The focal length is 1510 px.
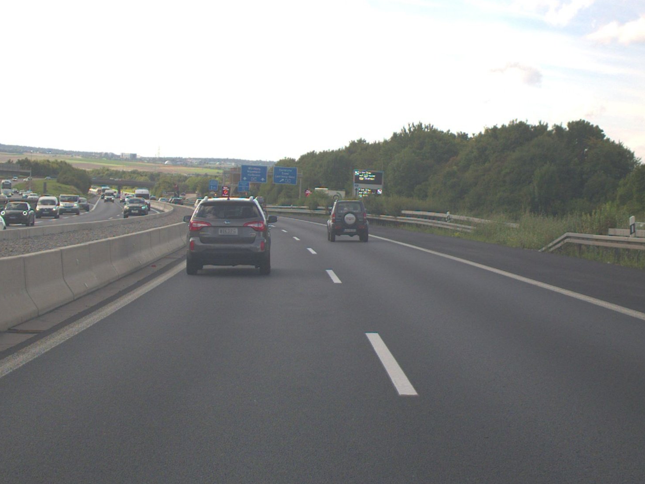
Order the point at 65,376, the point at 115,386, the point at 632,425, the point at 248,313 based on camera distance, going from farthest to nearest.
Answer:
the point at 248,313, the point at 65,376, the point at 115,386, the point at 632,425

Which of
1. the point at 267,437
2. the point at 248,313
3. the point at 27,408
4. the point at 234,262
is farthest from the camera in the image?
the point at 234,262

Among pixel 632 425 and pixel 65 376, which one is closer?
pixel 632 425

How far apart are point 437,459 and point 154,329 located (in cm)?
953

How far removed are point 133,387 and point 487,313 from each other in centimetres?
970

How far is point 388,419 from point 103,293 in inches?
615

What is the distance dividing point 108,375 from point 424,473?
556cm

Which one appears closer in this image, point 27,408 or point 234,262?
point 27,408

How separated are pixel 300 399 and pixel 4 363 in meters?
3.69

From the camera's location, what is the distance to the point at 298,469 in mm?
8842

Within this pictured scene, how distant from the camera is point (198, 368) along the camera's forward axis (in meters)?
14.1

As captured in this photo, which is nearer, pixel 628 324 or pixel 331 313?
pixel 628 324

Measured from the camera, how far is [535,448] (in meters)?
9.63

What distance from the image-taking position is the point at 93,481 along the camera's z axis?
835cm

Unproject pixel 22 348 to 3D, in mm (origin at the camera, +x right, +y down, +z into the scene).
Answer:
(-3258, 1150, 16364)

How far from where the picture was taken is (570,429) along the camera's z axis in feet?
34.0

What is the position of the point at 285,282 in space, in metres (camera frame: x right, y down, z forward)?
(-0.71, 0.78, 29.25)

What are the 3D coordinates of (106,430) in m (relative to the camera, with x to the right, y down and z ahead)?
(-1.48, 1.28, 10.30)

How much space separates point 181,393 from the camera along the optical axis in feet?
40.5

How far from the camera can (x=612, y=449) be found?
32.1 ft

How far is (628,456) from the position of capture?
30.6 ft

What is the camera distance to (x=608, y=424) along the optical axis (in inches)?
422

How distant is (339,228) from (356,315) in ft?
132
